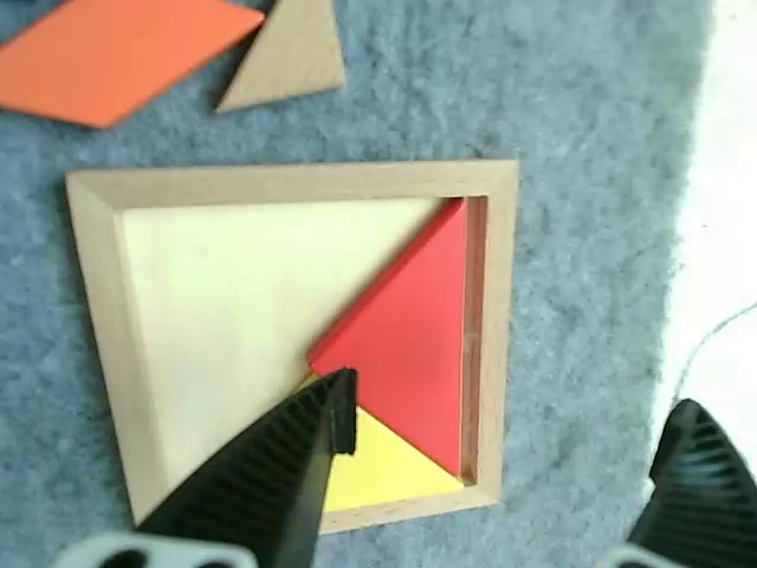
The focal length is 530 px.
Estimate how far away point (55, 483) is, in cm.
15.6
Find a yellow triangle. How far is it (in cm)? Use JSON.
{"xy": [385, 468], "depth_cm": 17.3}
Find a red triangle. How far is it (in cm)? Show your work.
Location: (407, 330)
Edges: (325, 332), (462, 336)
Size in pixels = √((462 - 325)² + (336 - 332)²) = 137 px
Physical size ≈ 4.3 cm
Distance from the camera = focal length · physical size / size in pixels = 530 · 4.3 / 137 = 16.6 cm
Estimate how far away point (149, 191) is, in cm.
13.5
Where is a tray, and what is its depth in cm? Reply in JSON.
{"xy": [102, 320], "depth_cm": 14.2}
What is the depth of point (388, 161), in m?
0.156
